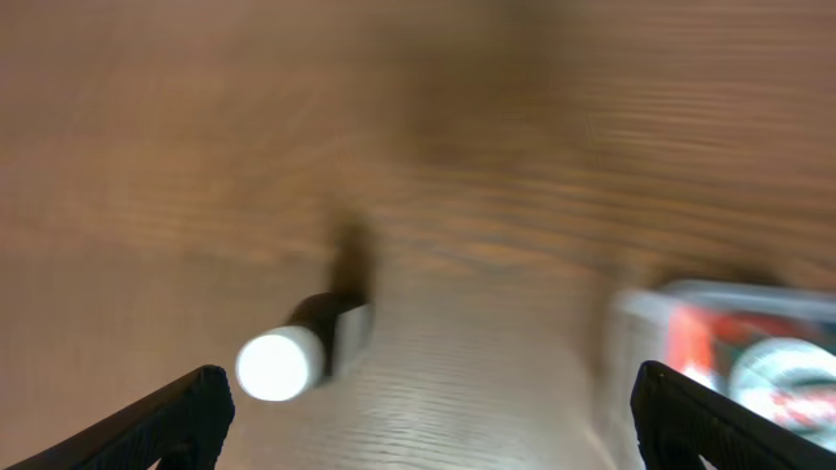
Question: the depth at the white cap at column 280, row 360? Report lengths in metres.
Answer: 0.181 metres

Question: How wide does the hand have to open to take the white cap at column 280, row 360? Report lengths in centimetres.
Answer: 3.8 centimetres

